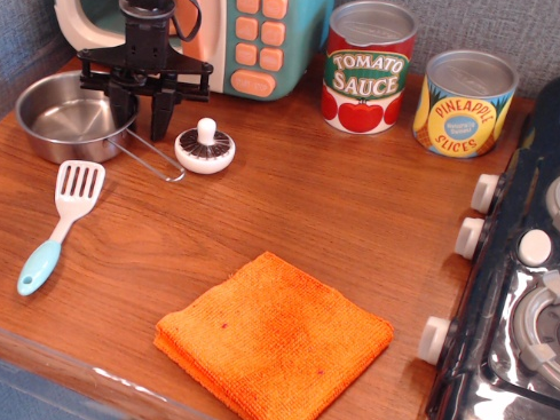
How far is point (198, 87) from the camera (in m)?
0.535
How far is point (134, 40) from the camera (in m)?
0.503
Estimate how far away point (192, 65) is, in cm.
52.8
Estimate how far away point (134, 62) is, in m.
0.515
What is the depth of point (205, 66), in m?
0.530
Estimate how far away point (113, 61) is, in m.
0.518
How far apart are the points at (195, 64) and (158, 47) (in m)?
0.036
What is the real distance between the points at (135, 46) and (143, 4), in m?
0.033
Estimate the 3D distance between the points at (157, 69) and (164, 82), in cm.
2.3
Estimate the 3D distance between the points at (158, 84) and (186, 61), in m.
0.027
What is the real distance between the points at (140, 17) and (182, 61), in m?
0.059
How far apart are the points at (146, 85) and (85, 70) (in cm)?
4.7
